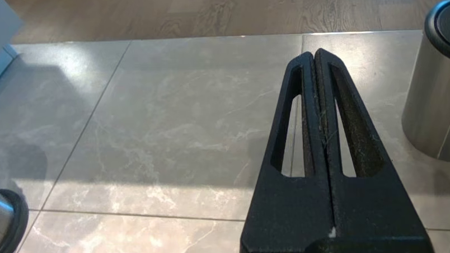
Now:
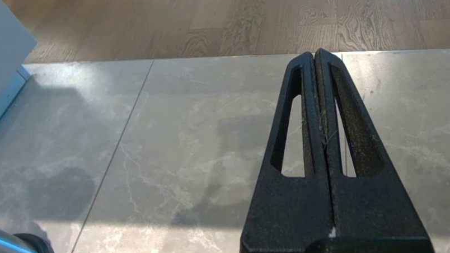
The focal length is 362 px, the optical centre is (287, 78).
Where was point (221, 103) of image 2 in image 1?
[188, 79]
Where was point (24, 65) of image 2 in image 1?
[12, 45]
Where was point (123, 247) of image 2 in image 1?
[89, 201]
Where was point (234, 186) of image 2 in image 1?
[192, 149]
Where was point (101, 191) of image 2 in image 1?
[74, 154]
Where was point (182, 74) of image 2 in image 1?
[155, 53]
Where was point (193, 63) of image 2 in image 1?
[167, 43]
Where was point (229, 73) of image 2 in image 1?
[198, 52]
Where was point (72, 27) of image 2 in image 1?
[59, 11]
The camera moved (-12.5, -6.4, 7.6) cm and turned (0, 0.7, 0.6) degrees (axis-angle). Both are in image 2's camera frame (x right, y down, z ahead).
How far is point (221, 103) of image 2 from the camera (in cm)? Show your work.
Same point in image 1: (188, 79)
Lens distortion: small
With the camera's turn undone = (188, 79) rotated by (0, -0.7, -0.6) degrees = (183, 80)
Disparity in x = 183 - 221 = -38 px
Pixels from centre = 183 - 287 = -104 px
Depth = (focal length · move right - pixels from centre · move ahead) / disparity = (362 · (-12.5) - (-104) · 7.6) / (-38) = (-4525 - (-790.4)) / (-38) = -3734.6 / (-38) = 98.3 cm
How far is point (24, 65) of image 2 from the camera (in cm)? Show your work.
Same point in image 1: (12, 45)
Lens distortion: too large to triangulate
Depth by eye ≈ 117.5 cm
